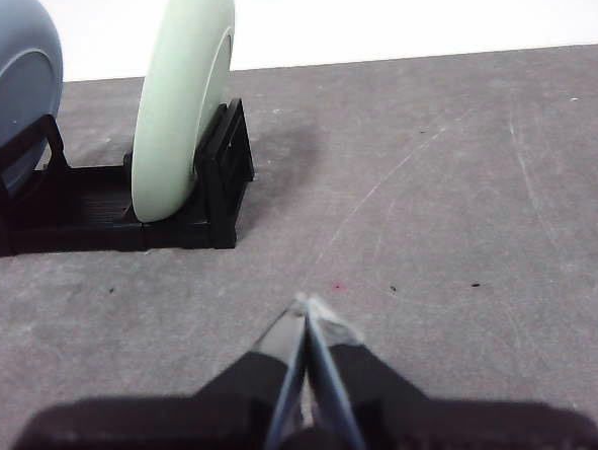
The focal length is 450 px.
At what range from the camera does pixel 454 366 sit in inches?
9.73

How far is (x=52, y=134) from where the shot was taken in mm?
420

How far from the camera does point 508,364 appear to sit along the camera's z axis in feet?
0.804

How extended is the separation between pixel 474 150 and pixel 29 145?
403 mm

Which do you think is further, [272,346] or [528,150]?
[528,150]

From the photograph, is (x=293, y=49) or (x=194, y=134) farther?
(x=293, y=49)

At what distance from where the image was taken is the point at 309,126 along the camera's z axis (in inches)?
21.10

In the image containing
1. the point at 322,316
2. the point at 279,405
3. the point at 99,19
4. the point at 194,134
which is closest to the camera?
the point at 279,405

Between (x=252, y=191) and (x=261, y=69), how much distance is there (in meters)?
0.380

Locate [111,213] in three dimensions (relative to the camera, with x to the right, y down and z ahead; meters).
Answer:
(-0.164, -0.010, 0.406)

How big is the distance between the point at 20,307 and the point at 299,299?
193 mm

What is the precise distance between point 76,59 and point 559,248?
752 mm

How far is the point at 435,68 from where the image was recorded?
66.3 cm

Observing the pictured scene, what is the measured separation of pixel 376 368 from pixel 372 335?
187 mm

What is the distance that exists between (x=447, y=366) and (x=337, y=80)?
0.501 m

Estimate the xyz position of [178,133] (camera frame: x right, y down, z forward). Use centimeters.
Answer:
(-7.3, -5.5, 27.6)

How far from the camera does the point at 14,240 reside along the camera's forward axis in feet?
1.202

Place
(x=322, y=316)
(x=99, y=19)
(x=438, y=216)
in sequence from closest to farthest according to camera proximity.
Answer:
(x=322, y=316) < (x=438, y=216) < (x=99, y=19)

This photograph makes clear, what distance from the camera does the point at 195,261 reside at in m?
0.344

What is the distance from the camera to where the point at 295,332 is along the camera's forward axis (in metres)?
0.105

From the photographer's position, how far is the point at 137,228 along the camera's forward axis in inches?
13.84

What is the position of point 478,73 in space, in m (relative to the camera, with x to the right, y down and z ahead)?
(0.247, -0.209, 0.625)
